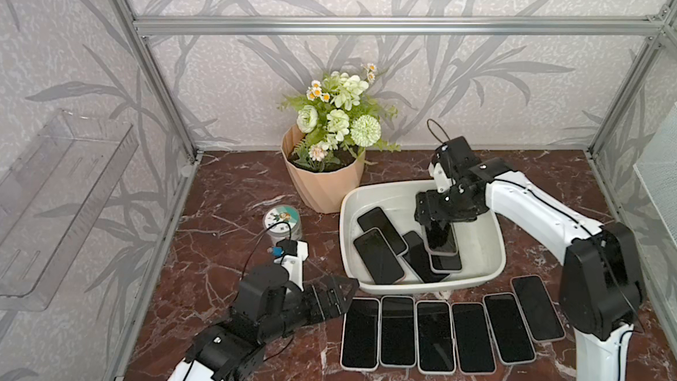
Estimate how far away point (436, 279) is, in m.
0.951
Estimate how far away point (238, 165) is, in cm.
119.9
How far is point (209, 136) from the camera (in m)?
1.234
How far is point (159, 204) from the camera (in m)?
1.115
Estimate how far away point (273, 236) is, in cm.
96.9
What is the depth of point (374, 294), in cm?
94.3
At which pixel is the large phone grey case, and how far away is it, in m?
(506, 322), 0.896 m
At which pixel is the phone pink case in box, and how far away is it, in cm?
(475, 355), 85.4 cm
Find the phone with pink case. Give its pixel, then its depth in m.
(361, 319), 0.901 m
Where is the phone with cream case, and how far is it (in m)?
(435, 327), 0.886 m
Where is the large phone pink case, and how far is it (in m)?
(382, 266), 0.966 m
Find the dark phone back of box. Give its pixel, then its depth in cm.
(376, 218), 107.3 cm
